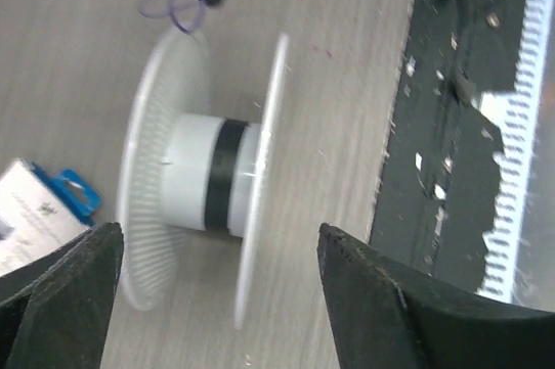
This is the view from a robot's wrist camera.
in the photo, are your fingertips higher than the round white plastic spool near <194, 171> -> No.
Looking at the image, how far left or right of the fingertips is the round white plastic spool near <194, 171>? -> Left 1.7 centimetres.
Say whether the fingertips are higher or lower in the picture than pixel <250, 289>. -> Higher.
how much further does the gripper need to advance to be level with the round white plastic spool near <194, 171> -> 8.3 centimetres.
